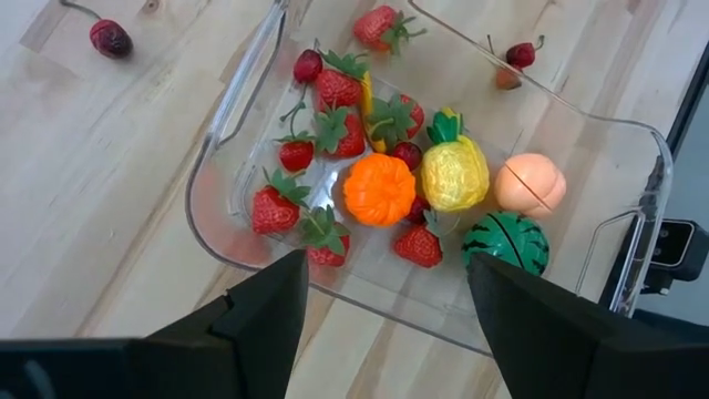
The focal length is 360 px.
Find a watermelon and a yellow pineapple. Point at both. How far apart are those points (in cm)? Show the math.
Watermelon: at (506, 242), depth ≈ 24.7 cm
Yellow pineapple: at (455, 172), depth ≈ 24.9 cm
Gap in the image plane ≈ 5.9 cm
Depth gap = 24.9 − 24.7 = 0.2 cm
Straight-line distance = √(gap in the image plane² + depth gap²) = √(5.9² + 0.2²) = 5.9 cm
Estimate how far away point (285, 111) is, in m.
0.266
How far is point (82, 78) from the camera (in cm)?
23.2
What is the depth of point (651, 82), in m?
0.361
